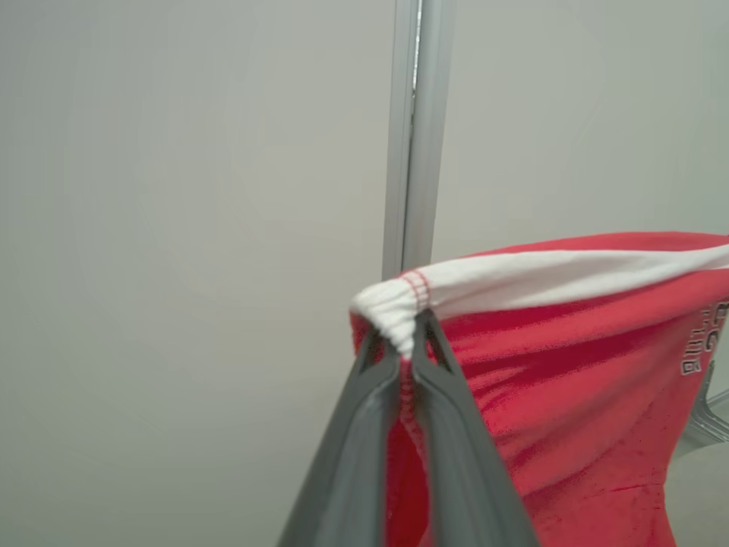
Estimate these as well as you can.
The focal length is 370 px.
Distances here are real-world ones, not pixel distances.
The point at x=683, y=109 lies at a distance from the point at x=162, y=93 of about 75 cm.
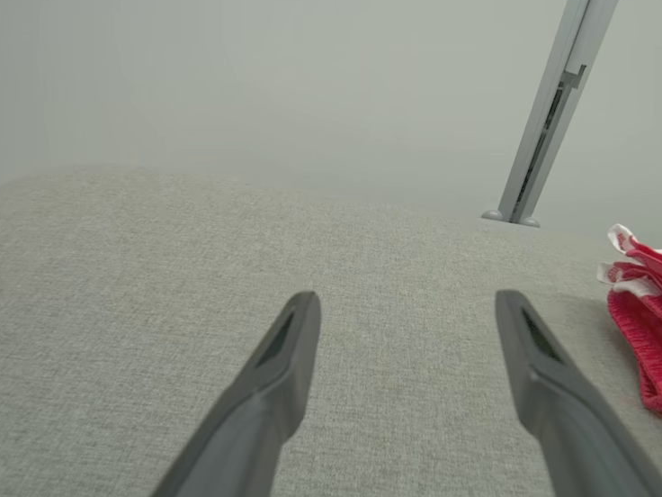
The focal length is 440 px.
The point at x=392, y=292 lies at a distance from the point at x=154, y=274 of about 15 cm.
